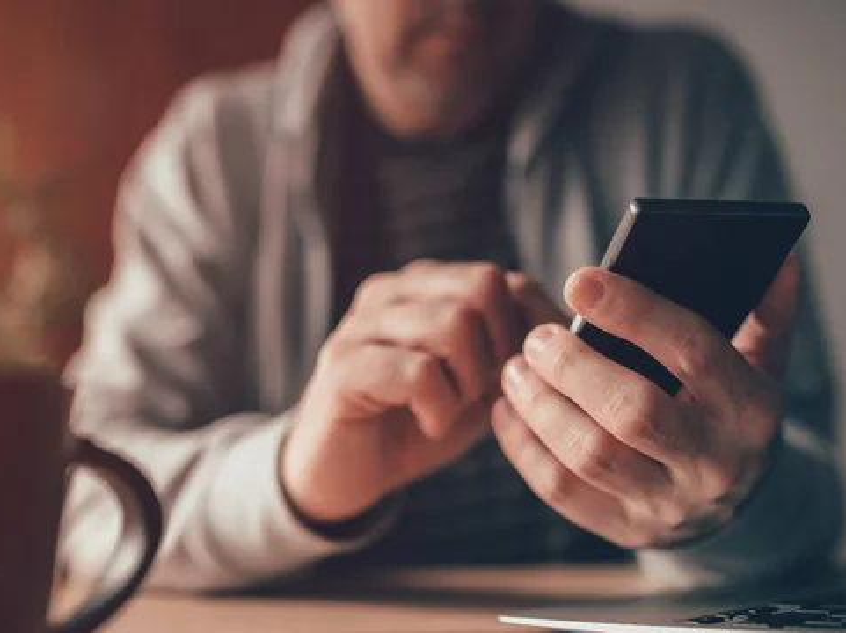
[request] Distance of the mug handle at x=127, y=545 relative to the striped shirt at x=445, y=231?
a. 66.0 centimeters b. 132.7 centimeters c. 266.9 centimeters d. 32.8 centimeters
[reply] a
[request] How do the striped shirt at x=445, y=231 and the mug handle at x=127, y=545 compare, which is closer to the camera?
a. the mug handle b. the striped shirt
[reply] a
